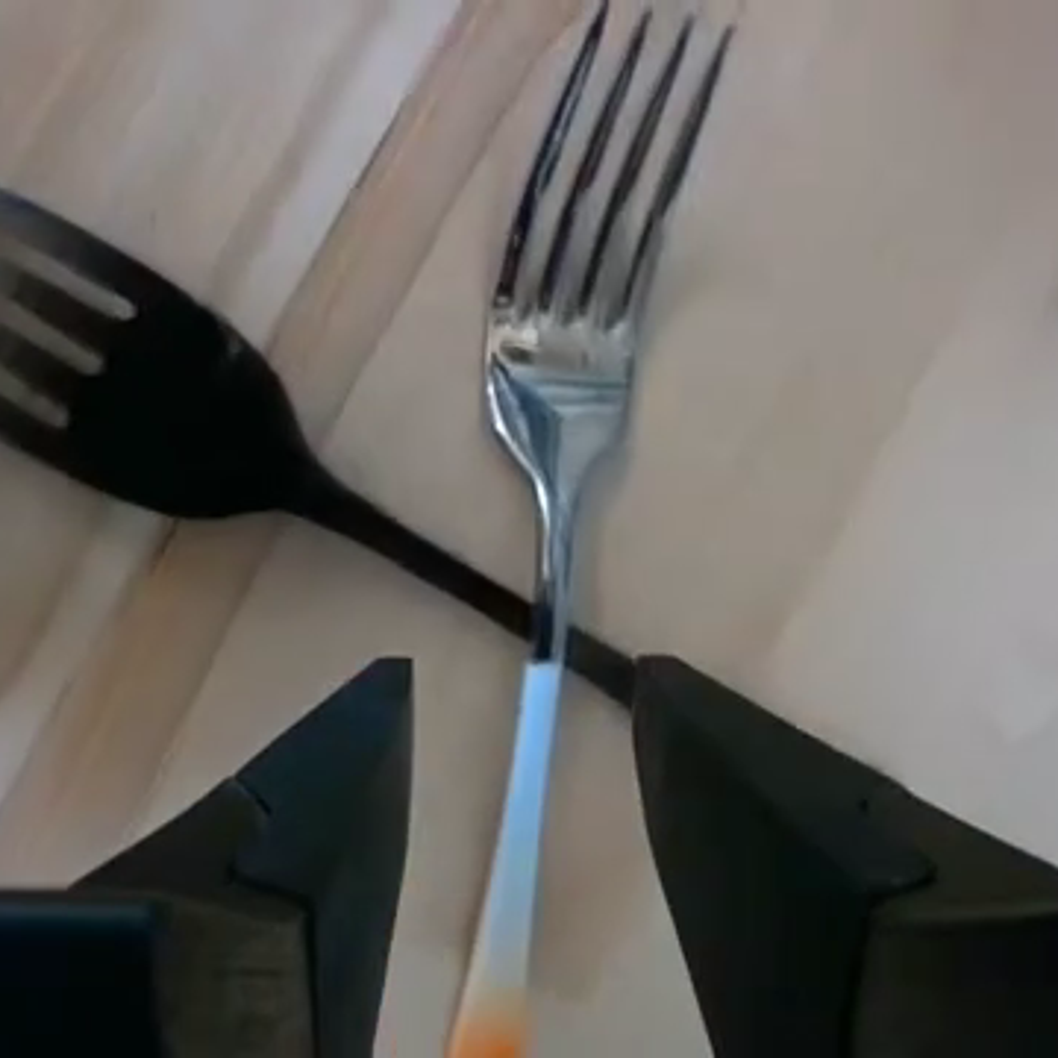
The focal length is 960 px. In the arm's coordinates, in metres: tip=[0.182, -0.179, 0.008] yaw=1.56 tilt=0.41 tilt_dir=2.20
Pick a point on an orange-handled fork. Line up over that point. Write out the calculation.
Orange-handled fork: pixel (548, 559)
Where the gripper would land: (478, 665)
Gap right in the picture ≈ 0.009 m
Gap up in the picture ≈ 0.014 m
Picture right, in the arm's axes = (cos(yaw), sin(yaw)) = (cos(1.56), sin(1.56)) = (0.011, 1.000)
Picture up, in the arm's axes = (-sin(yaw), cos(yaw)) = (-1.000, 0.011)
Move = gap right * picture right + gap up * picture up = 0.009 * (0.011, 1.000) + 0.014 * (-1.000, 0.011) = (-0.014, 0.009) m
New position = tip + move = (0.182, -0.179) + (-0.014, 0.009) = (0.168, -0.170) m
Distance to move = sqrt((-0.014)^2 + 0.009^2) = 0.017 m
Already lined up (within 0.02 m)? 0.017 < 0.02, so yes
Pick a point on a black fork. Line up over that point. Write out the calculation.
Black fork: pixel (95, 398)
Where the gripper would land: (478, 665)
Gap right in the picture ≈ -0.047 m
Gap up in the picture ≈ 0.034 m
Picture right, in the arm's axes = (cos(yaw), sin(yaw)) = (cos(1.56), sin(1.56)) = (0.011, 1.000)
Picture up, in the arm's axes = (-sin(yaw), cos(yaw)) = (-1.000, 0.011)
Move = gap right * picture right + gap up * picture up = -0.047 * (0.011, 1.000) + 0.034 * (-1.000, 0.011) = (-0.035, -0.047) m
New position = tip + move = (0.182, -0.179) + (-0.035, -0.047) = (0.147, -0.226) m
Distance to move = sqrt((-0.035)^2 + (-0.047)^2) = 0.059 m
Already lined up (within 0.02 m)? 0.059 >= 0.02, so no
